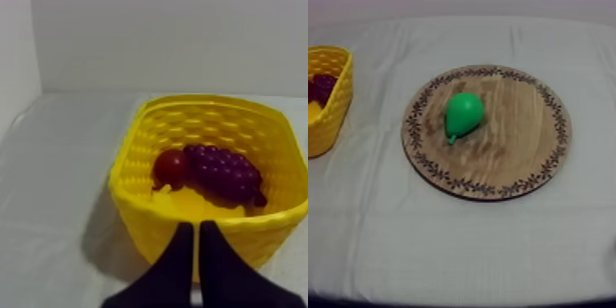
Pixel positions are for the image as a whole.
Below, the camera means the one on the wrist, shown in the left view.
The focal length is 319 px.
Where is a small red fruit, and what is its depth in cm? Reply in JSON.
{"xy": [170, 166], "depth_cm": 40.8}
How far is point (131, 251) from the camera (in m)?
0.344
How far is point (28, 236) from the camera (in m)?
0.359
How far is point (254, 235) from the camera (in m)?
0.253
